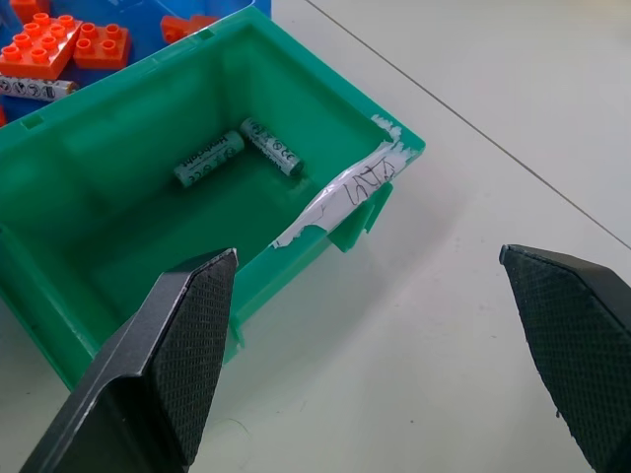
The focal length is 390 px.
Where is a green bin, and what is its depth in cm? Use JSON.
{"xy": [88, 324], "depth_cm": 15.3}
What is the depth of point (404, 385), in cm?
21.0
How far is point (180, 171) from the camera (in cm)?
23.4
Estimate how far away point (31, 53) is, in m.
0.234
